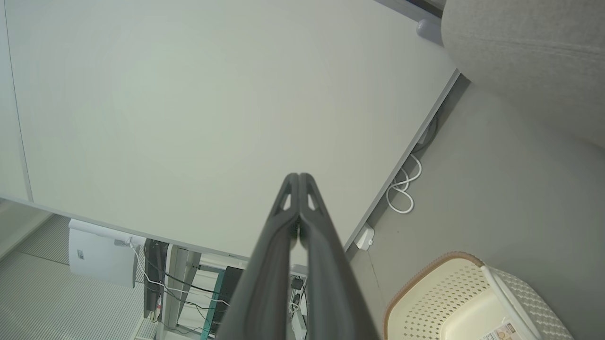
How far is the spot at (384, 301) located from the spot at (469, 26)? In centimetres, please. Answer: 78.7 centimetres
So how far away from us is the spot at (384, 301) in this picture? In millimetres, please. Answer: 754 millimetres
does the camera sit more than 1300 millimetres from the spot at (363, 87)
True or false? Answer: false
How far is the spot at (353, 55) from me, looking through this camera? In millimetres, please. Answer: 611 millimetres
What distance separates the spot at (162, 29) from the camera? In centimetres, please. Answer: 55.7 centimetres
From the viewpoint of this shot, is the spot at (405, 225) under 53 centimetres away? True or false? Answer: false
